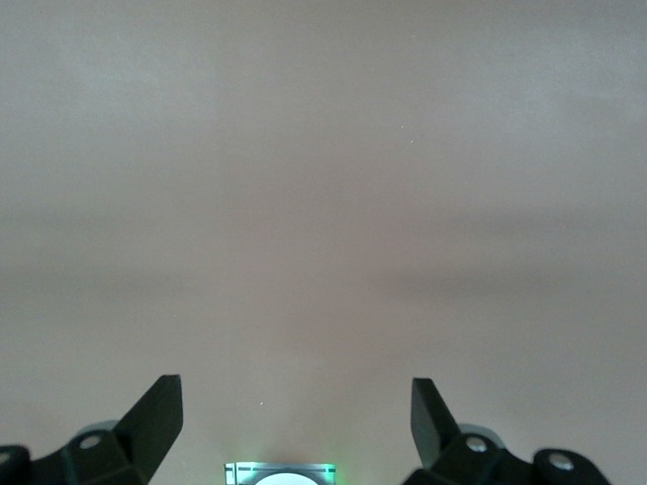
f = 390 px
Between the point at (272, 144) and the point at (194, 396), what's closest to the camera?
the point at (272, 144)

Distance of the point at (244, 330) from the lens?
60.9 cm

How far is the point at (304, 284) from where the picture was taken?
58.8 cm

